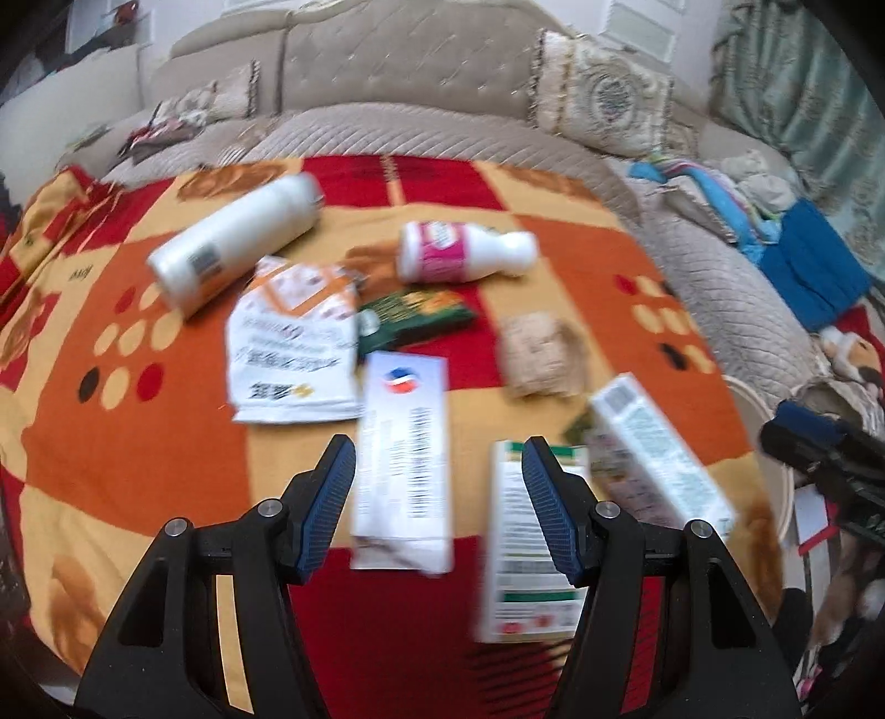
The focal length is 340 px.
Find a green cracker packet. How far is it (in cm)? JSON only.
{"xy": [404, 318], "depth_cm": 22.3}
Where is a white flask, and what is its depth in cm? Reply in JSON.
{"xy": [201, 260], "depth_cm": 19.9}
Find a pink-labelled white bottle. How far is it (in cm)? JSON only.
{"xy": [435, 250], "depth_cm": 24.0}
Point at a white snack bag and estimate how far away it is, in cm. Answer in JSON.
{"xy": [293, 321], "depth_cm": 20.0}
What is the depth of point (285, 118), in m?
1.072
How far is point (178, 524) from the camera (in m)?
0.061
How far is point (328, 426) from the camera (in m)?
0.190
